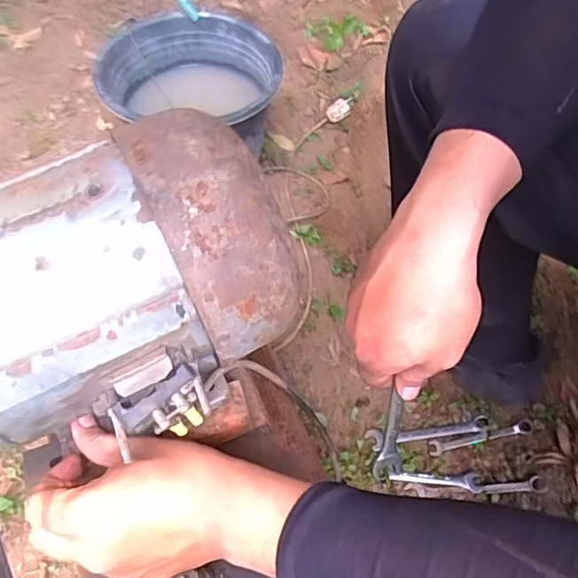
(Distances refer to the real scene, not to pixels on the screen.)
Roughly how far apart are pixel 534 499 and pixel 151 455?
56.3 centimetres

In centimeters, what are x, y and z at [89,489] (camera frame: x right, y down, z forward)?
(-11.6, 11.7, 30.7)

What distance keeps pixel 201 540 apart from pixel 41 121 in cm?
94.2

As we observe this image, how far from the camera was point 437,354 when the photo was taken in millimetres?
327

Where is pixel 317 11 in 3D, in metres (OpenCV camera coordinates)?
(0.064, -0.618, 1.173)

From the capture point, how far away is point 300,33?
1143 mm

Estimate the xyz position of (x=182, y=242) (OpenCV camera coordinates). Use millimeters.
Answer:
(-58, -25, 288)

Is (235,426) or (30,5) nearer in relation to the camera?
(235,426)

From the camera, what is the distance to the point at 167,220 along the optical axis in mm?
286

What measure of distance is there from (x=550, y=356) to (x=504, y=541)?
2.012ft

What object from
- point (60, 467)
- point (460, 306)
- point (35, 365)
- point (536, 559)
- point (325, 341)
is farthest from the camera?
point (325, 341)

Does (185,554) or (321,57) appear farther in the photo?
(321,57)

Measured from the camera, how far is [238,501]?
0.30m

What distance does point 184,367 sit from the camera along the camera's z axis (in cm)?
31.4

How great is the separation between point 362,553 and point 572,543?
9.6 cm

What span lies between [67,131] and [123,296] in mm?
842

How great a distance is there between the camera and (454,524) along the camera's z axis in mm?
259

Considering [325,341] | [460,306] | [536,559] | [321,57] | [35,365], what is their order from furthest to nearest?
[321,57]
[325,341]
[460,306]
[35,365]
[536,559]

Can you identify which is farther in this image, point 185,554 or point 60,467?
point 60,467

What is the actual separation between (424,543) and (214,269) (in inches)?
6.91

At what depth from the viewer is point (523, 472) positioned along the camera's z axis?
27.52 inches

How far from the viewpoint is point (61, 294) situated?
283mm

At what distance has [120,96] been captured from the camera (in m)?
0.88
